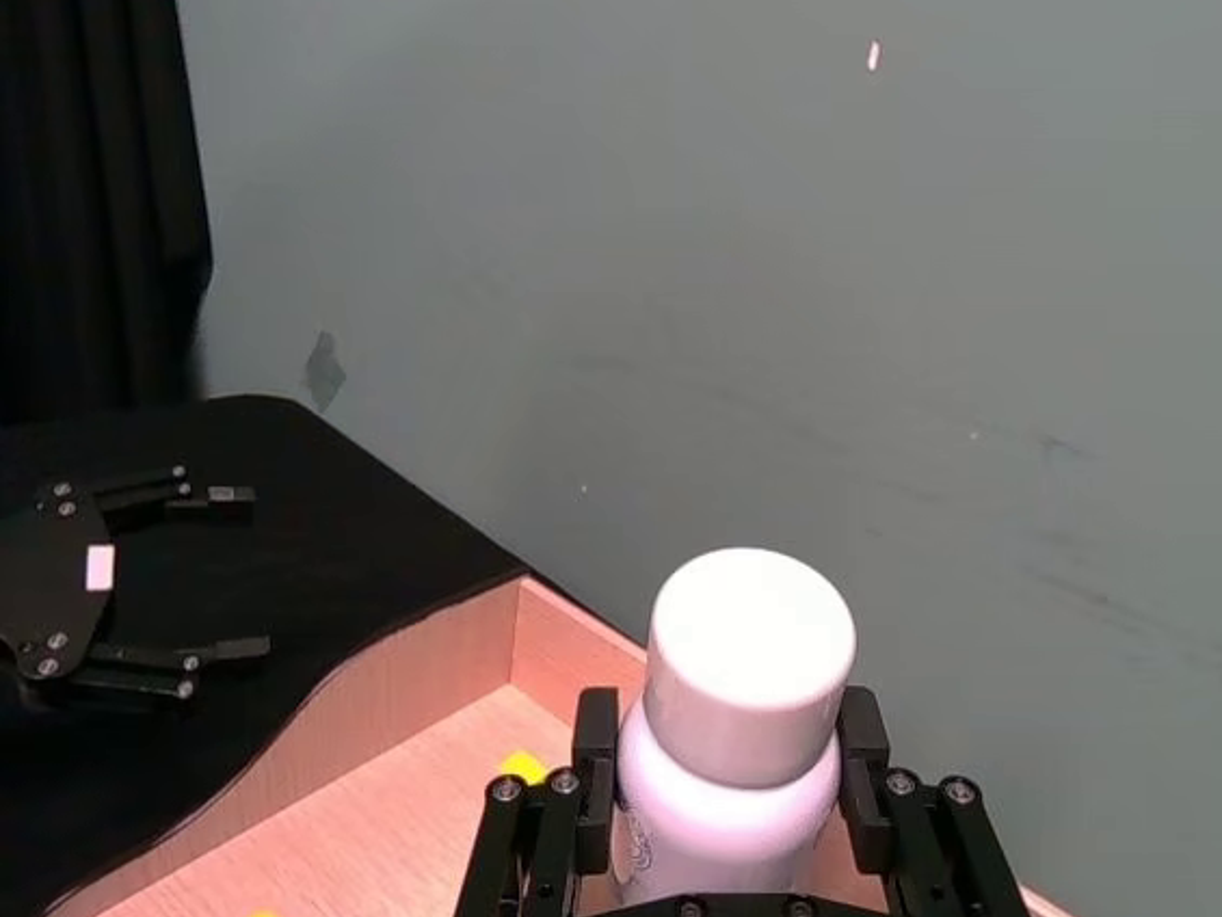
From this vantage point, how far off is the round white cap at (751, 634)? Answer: 136 millimeters.
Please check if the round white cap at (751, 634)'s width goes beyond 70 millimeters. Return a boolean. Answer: False
